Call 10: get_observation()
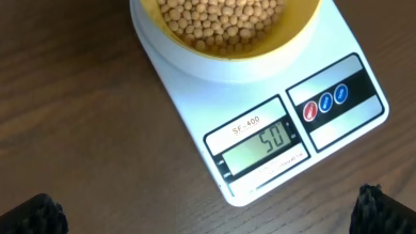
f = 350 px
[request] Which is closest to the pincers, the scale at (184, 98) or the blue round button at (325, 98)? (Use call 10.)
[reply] the scale
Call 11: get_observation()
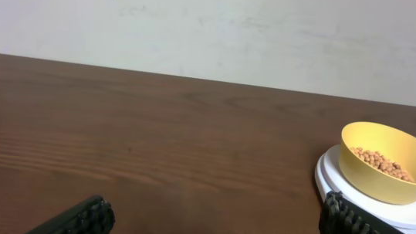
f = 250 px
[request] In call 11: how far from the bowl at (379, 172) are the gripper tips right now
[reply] 23.9 cm
